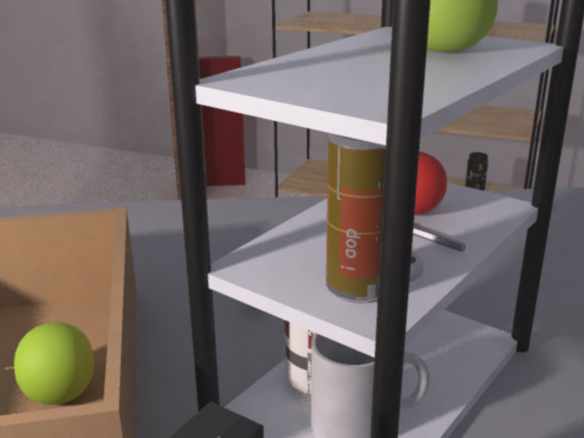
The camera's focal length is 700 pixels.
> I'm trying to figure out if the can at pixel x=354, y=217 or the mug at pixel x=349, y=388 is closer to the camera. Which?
the can
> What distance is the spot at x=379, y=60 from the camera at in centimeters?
59.9 cm
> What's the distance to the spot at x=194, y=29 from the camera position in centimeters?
51.1 cm
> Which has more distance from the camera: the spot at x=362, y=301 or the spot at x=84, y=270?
the spot at x=84, y=270
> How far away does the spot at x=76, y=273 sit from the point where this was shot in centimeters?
87.1 cm
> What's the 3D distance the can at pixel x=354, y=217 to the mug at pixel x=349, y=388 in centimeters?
16.8 cm
